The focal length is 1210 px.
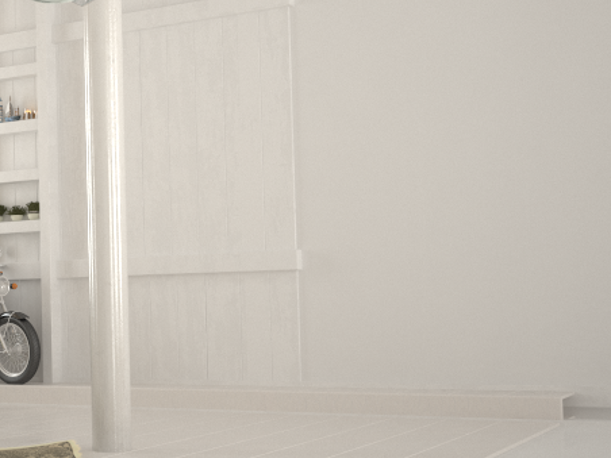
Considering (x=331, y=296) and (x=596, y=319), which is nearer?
(x=596, y=319)

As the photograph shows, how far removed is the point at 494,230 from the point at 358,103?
59.2 inches

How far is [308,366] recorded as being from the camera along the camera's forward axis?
10272 millimetres

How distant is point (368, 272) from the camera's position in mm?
10123

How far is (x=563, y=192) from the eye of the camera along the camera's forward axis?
379 inches

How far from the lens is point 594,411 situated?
947 centimetres

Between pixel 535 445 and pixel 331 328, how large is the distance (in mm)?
2759

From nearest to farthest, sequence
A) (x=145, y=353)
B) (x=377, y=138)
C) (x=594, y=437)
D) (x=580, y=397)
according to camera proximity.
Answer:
(x=594, y=437) < (x=580, y=397) < (x=377, y=138) < (x=145, y=353)

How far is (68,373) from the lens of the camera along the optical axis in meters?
11.1

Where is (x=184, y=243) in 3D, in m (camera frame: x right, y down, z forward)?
(-1.06, 0.13, 10.71)

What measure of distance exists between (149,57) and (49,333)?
2.70 metres

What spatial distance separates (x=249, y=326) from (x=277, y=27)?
2.56m

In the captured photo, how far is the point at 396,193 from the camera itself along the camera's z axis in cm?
1007

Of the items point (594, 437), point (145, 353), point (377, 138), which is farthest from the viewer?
point (145, 353)

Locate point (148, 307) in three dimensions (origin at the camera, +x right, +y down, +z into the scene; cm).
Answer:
(-140, 71, 1082)

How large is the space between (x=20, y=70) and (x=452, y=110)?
407 cm

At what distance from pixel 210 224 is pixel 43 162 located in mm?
1761

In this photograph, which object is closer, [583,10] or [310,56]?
[583,10]

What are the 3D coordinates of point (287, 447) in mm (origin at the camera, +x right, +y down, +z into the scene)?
(-113, 1323, 7398)

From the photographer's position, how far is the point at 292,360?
10.3 meters

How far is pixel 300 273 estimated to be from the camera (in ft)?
33.9

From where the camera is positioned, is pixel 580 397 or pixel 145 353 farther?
pixel 145 353

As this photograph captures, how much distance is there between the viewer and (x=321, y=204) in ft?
33.8
